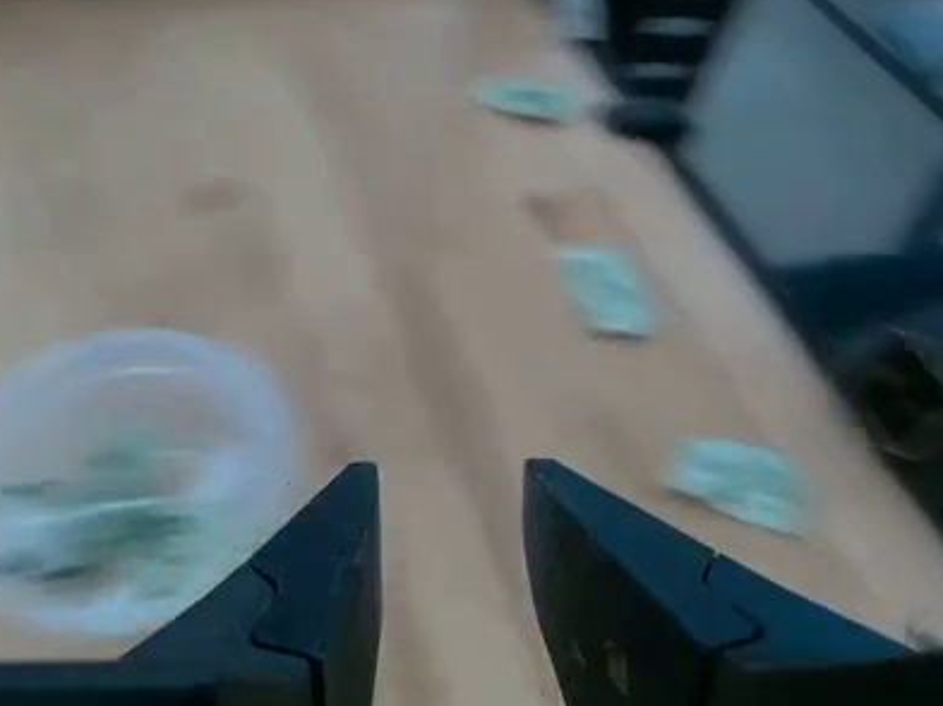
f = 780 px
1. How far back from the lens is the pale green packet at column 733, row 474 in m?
0.324 metres
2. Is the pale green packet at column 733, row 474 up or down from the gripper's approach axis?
down
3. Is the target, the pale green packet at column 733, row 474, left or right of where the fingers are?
right
